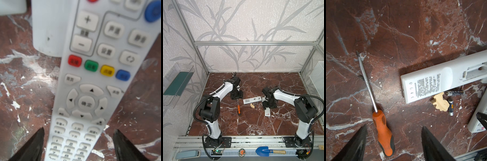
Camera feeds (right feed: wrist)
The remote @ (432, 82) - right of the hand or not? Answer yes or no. Yes
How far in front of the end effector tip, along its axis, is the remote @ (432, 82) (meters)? 0.069
